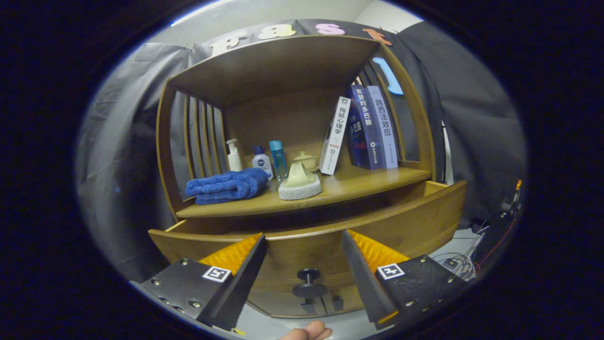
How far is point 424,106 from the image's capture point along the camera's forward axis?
561 mm

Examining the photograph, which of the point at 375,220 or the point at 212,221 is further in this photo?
the point at 212,221

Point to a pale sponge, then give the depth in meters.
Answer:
(300, 190), 0.242 meters

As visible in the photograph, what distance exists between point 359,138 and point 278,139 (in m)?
0.304

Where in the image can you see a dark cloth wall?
(127,156)

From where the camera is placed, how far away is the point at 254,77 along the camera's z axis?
13.80 inches

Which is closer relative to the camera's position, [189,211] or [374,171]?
[189,211]

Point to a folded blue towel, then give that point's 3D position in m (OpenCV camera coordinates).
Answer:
(226, 185), at (-0.156, 0.021, 0.278)

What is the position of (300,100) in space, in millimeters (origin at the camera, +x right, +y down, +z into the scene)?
(-20, -340, 540)

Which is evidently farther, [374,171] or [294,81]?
[294,81]

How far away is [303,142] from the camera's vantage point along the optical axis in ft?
1.867

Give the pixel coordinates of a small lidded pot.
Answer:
(305, 160)

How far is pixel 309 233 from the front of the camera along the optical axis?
0.149m

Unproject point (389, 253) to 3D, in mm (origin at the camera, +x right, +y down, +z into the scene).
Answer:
(63, 66, 90)

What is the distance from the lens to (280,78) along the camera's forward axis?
0.398m

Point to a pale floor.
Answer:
[465,241]

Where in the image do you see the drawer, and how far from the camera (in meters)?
[406, 222], 0.150 meters

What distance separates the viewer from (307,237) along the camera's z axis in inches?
5.79

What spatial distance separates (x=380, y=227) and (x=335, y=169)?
35.3cm

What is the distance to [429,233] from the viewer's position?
0.153 m

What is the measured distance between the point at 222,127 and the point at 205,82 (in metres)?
0.255

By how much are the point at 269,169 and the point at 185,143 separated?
29.5 cm

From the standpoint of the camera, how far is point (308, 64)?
1.091 feet
